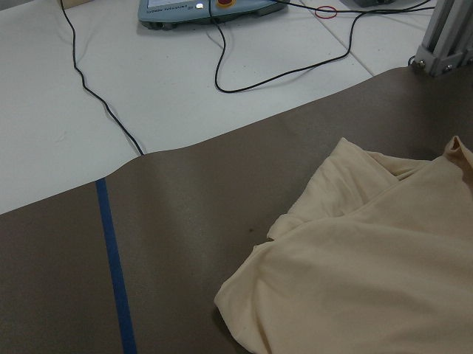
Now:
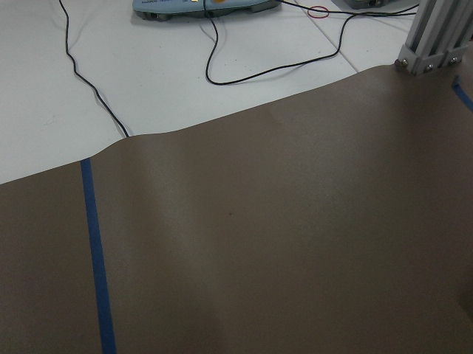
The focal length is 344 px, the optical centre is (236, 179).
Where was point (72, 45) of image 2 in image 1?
[80, 59]
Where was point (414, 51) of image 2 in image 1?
[431, 52]
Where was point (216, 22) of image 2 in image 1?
[223, 28]
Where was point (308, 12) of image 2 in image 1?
[315, 12]
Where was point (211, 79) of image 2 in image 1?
[220, 87]
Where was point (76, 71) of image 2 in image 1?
[85, 86]
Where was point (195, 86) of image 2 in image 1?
[205, 95]
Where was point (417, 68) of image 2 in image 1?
[435, 69]
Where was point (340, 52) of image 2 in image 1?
[351, 53]
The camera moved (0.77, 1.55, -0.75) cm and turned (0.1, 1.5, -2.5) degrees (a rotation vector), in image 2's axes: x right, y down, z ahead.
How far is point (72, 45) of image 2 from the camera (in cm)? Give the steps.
In image 1: (80, 59)
Lens distortion: small
Corrected for the turn = (80, 59) rotated by (-0.1, -1.5, 2.5) degrees = (75, 51)
Parallax in y = 51 − 45 = 6 px, too small to triangulate
Depth ≈ 65.1 cm
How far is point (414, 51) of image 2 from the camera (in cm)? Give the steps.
In image 1: (431, 52)
Lens distortion: small
Corrected for the turn = (431, 52) rotated by (-0.1, -1.5, 2.5) degrees = (424, 63)
Parallax in y = 63 − 51 = 12 px
Pixels from centre = 63 − 179 = -116 px
Depth = (focal length × move down − pixels from centre × move ahead) ÷ parallax = (344 × 1.55 − (-116) × (-0.75)) ÷ 12 = (533.2 − 87) ÷ 12 = 446.2 ÷ 12 = 37.2 cm
